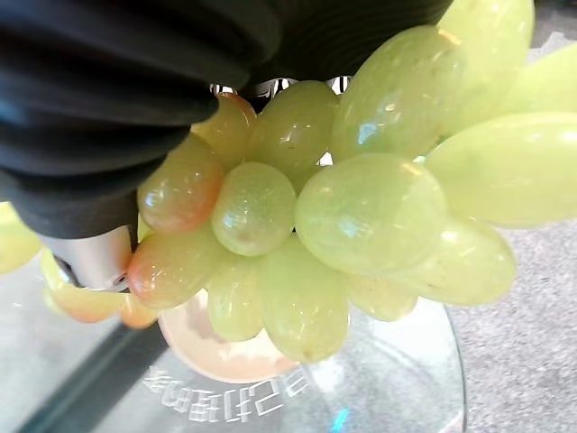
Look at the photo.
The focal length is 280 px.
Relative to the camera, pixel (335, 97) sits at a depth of 8.2 centimeters.
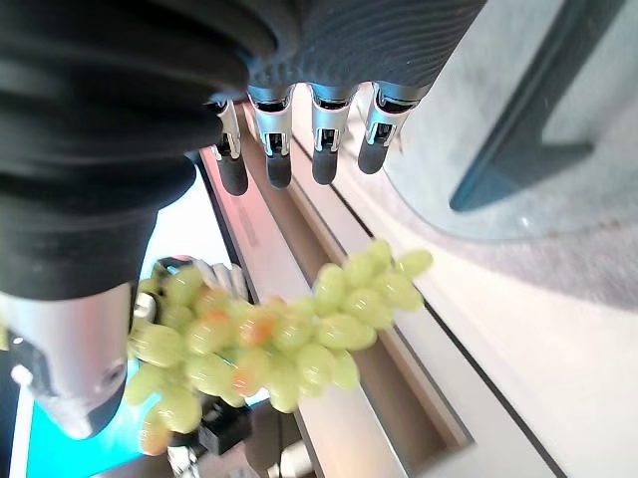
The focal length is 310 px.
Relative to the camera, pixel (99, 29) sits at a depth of 3.5 centimeters.
